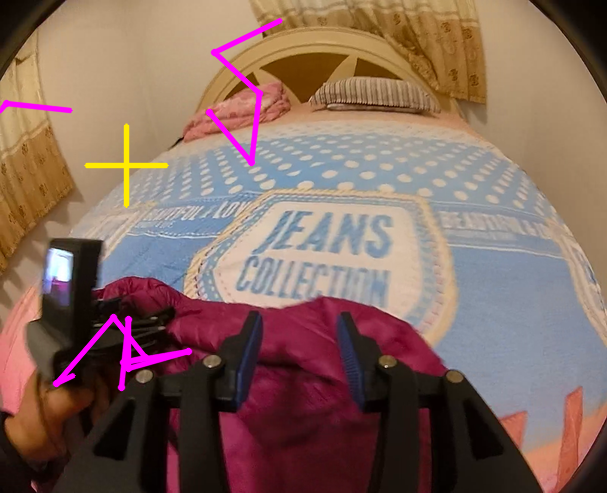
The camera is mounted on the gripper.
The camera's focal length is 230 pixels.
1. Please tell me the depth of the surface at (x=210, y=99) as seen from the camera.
The camera is 134.3 centimeters from the surface at (x=210, y=99).
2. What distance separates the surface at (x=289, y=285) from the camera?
It's roughly 25.8 centimeters from the lens.
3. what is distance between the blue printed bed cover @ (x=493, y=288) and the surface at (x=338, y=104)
It comes to 108.6 centimeters.
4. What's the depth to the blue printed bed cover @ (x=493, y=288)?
It's about 19.8 centimeters away.
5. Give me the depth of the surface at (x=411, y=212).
It's roughly 31.7 centimeters from the lens.
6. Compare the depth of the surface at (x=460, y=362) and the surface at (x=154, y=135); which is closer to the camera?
It looks like the surface at (x=460, y=362) is nearer.
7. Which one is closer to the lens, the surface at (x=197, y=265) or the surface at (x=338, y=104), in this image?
The surface at (x=197, y=265), it seems.
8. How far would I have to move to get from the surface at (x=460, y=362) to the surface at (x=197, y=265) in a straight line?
Somewhere around 33.4 centimeters.
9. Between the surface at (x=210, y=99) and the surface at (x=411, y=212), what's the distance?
Best guess: 172.5 centimeters.
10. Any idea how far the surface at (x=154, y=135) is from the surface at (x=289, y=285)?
Best guess: 227.8 centimeters.
